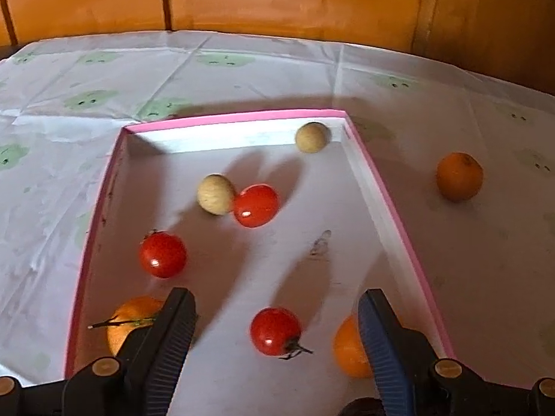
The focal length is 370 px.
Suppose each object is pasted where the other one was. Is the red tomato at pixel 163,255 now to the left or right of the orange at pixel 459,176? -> Right.
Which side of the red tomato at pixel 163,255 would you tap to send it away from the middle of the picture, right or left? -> Right.
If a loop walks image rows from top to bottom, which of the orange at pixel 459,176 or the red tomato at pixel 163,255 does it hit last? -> The red tomato.
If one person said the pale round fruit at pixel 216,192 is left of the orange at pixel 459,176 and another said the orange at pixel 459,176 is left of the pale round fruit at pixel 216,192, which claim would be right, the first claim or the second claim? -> The first claim.
